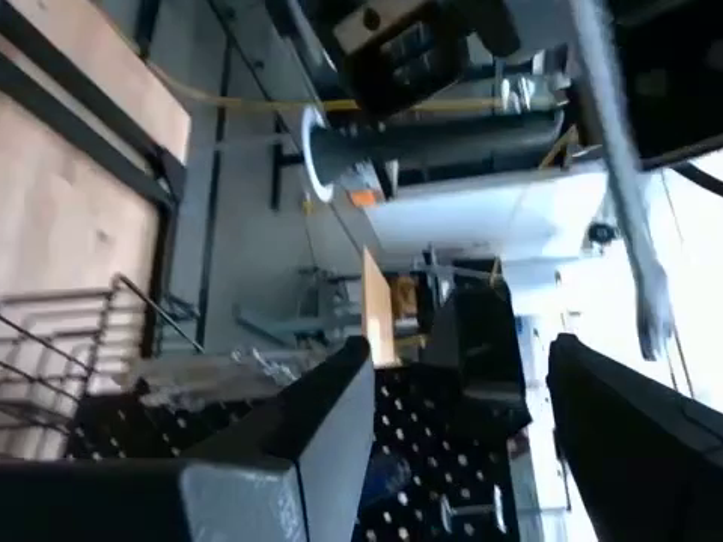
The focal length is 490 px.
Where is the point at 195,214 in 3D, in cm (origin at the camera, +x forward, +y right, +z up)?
(239.2, -77.1, 26.5)

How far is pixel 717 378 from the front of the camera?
9.740 feet

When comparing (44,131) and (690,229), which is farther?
(690,229)

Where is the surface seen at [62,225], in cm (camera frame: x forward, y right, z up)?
(54.5, -30.9, 4.8)

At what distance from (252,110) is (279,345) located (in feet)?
4.88

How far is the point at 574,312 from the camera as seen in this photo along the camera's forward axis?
4196 millimetres

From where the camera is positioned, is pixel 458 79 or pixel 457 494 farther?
pixel 457 494

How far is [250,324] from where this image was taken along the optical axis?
109.23 inches

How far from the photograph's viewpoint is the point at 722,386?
2.94 meters

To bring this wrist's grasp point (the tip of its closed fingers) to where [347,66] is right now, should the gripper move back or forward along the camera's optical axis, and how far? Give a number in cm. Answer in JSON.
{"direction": "forward", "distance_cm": 5.1}

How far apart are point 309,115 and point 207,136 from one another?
76.3cm

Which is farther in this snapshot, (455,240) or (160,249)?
(455,240)

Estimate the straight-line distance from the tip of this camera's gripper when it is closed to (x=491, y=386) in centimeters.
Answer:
23.3

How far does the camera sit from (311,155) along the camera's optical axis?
2027 millimetres

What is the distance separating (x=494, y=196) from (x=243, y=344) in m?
2.54

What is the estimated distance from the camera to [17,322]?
48.3cm

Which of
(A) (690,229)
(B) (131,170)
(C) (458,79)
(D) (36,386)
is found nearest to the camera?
(C) (458,79)

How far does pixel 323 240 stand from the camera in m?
4.17

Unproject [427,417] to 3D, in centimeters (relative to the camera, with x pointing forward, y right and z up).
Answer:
(40.2, 5.5, -12.2)

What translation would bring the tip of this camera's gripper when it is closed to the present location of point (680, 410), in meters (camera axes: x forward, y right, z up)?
(-0.043, 0.022, -0.001)

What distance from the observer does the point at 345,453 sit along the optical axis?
3.11 inches

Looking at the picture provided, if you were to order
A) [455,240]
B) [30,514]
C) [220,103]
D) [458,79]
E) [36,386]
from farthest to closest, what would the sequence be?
1. [455,240]
2. [220,103]
3. [36,386]
4. [458,79]
5. [30,514]

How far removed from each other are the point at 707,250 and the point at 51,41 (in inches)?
148.88

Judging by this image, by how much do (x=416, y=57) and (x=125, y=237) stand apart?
571 millimetres

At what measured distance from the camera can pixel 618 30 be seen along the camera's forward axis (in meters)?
0.14

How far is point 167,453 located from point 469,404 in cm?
28.3

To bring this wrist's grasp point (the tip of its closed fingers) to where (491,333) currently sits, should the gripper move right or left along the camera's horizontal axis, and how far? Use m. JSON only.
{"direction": "right", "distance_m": 0.069}
